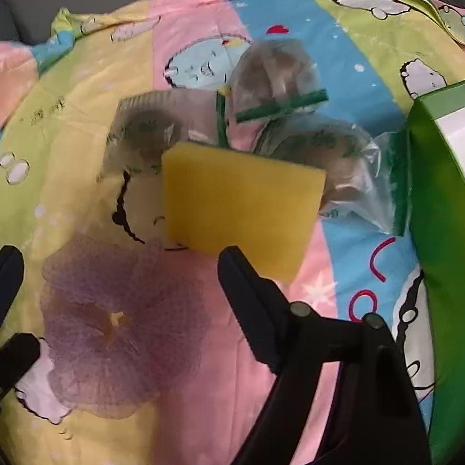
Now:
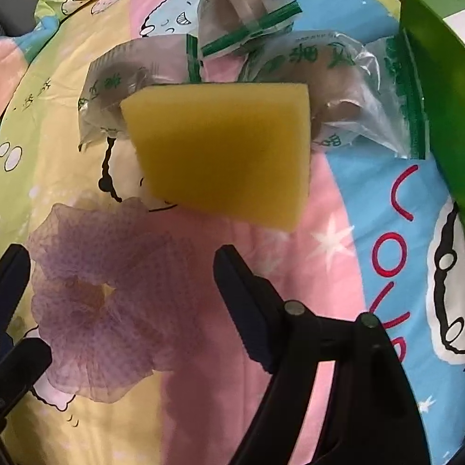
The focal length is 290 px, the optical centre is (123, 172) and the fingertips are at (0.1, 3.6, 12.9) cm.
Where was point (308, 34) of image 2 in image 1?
[329, 122]
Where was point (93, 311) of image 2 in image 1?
[105, 335]
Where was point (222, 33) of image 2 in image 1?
[256, 103]
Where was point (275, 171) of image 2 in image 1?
[285, 234]
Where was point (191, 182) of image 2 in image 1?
[212, 233]
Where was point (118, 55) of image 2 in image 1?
[154, 102]
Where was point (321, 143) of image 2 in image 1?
[322, 214]
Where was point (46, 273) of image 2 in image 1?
[61, 296]
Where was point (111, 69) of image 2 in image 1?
[147, 114]
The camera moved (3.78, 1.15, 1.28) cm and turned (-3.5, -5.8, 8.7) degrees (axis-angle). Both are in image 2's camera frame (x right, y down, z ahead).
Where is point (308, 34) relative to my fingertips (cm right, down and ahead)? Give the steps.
In image 1: (329, 122)
Lens distortion: too large to triangulate
Estimated depth ≈ 11.1 cm
Right of the camera ≈ 9.3 cm
Down from the camera ≈ -6.9 cm
From the fingertips = (right, down, depth) − fingertips = (9.3, -6.9, 11.1) − (0.1, 3.6, 12.9) = (9.2, -10.5, -1.8) cm
Between the fingers? no
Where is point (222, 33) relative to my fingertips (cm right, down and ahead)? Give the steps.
In image 1: (256, 103)
Lens distortion: large, but it mostly cancels out here
Corrected for the turn = (256, 103) rotated by (3.5, 5.8, -8.7) degrees = (282, 57)
Shift in x = 282 − 222 = 60 px
Pixels from centre = 282 − 123 = 159 px
Depth = (focal length × move right − pixels from centre × move ahead) / shift = (290 × 3.78 − 159 × 1.28) / 60 = (1096.2 − 203.52) / 60 = 892.68 / 60 = 14.9 cm
Right of the camera ≈ 5.8 cm
Down from the camera ≈ -8.2 cm
From the fingertips = (right, down, depth) − fingertips = (5.8, -8.2, 14.9) − (0.1, 3.6, 12.9) = (5.7, -11.8, 2.0) cm
Between the fingers? no
